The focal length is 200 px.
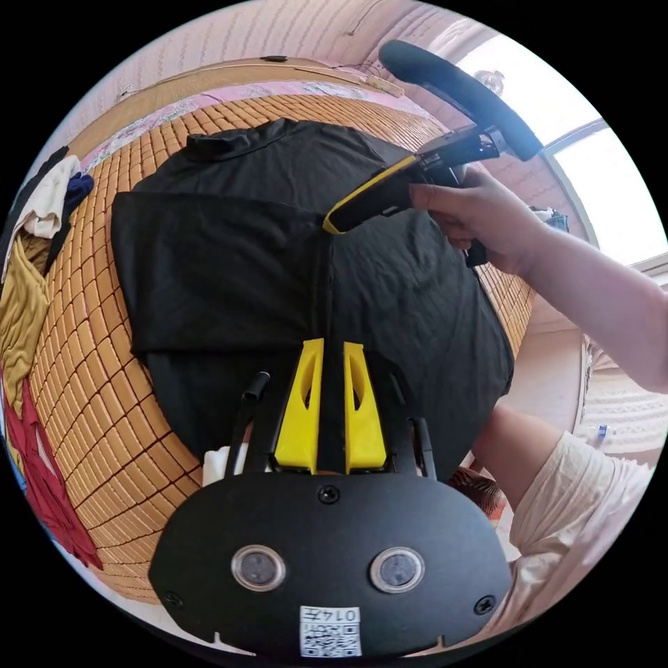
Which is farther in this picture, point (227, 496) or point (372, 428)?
point (372, 428)

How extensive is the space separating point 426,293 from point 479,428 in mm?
243

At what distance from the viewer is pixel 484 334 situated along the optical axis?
273 mm

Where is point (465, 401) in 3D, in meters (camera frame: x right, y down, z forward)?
(0.185, 0.087, 0.239)

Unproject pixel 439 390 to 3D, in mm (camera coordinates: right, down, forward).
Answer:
(129, 61, 222)

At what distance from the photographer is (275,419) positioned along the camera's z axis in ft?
0.23

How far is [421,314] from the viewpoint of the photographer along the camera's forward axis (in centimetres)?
22.4

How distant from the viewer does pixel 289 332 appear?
170mm

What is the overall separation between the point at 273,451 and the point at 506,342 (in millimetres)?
444

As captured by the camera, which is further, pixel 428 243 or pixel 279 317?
pixel 428 243

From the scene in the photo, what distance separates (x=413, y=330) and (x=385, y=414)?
16.2cm

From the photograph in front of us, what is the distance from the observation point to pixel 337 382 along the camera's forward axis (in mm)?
182

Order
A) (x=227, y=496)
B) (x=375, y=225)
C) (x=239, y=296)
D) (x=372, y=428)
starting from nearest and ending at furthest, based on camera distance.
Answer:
(x=227, y=496)
(x=372, y=428)
(x=239, y=296)
(x=375, y=225)

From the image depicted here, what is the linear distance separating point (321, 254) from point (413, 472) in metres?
0.20

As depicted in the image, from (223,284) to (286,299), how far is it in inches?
2.49

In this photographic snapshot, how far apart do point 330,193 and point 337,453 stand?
31.1cm

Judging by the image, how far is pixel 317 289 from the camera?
18.8 cm

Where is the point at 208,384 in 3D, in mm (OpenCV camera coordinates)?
(-108, 36, 141)

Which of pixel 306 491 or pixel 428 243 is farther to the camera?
pixel 428 243

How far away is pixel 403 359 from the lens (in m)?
0.21

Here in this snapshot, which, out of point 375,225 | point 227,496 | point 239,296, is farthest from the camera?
point 375,225

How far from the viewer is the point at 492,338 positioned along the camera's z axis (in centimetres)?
28.4

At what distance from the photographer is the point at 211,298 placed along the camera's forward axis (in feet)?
0.51
